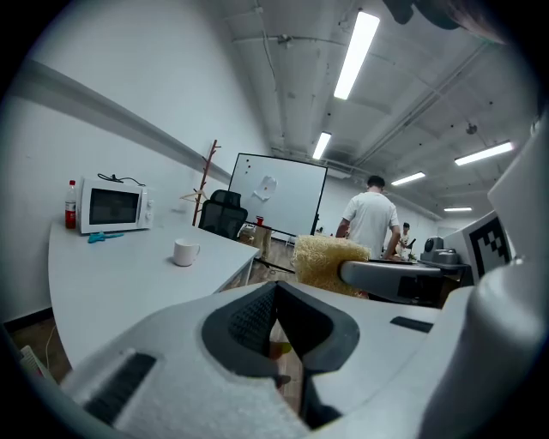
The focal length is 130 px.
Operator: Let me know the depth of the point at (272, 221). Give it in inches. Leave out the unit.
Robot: 60
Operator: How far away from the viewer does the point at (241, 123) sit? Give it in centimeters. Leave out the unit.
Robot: 184
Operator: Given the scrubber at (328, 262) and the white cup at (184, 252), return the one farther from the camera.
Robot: white cup
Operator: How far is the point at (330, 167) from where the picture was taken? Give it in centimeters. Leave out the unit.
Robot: 400
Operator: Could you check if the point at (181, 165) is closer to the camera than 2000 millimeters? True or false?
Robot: true
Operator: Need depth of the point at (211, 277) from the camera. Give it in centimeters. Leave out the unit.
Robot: 43
